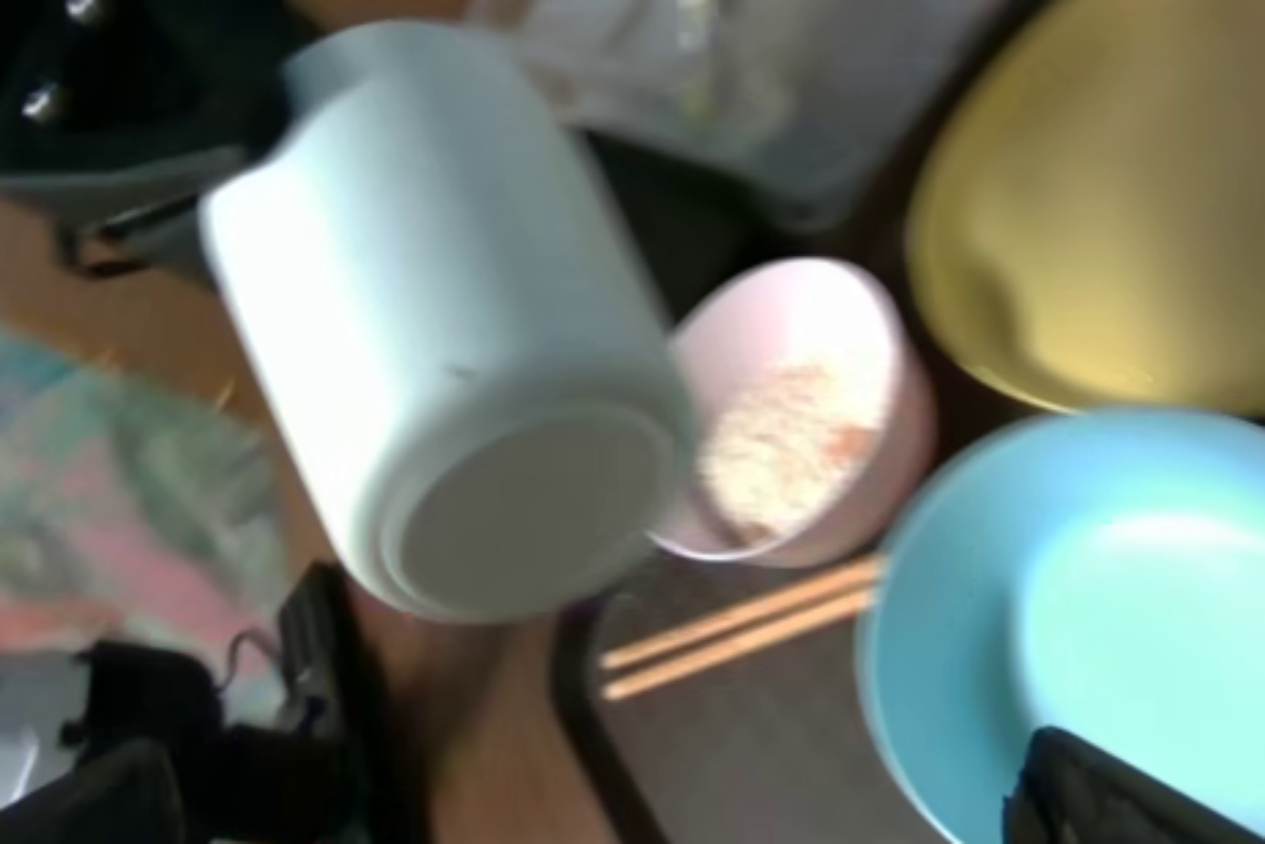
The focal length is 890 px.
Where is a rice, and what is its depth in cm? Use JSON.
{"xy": [796, 427], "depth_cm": 34.9}
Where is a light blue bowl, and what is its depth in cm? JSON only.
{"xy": [1154, 591], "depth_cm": 24.4}
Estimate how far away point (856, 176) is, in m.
0.388
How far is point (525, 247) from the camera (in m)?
0.131
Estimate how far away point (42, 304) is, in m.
0.832
